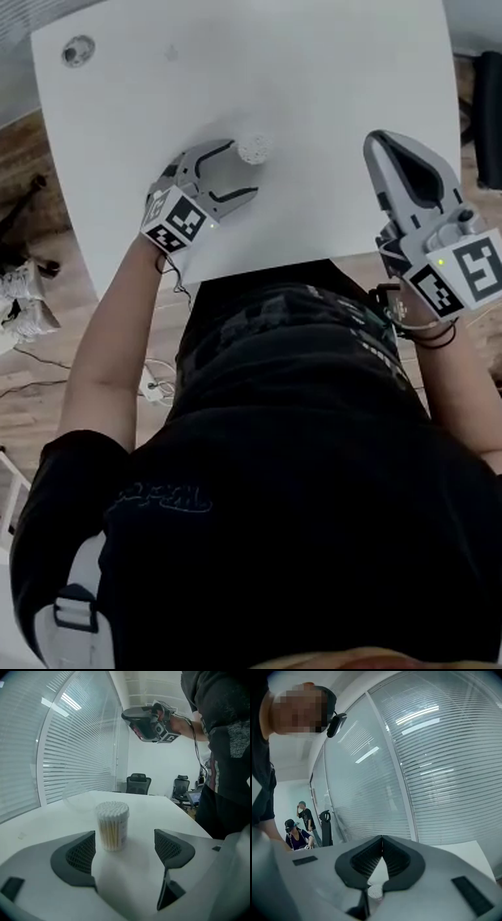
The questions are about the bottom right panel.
depth of pixel x=340, y=838
(Unit: centimeters) Use a full sentence.
Pixel x=340, y=838 appears at a camera distance of 107.1cm.
How far does pixel x=330, y=756 lie from the point of view of this shot in centimeters? Use a full sentence.
Pixel x=330, y=756 appears at a camera distance of 88.3cm.
Give the depth of pixel x=393, y=773 relative to the camera. (Unit: centimeters) Use a full sentence.
Pixel x=393, y=773 lies at roughly 42.3cm from the camera.
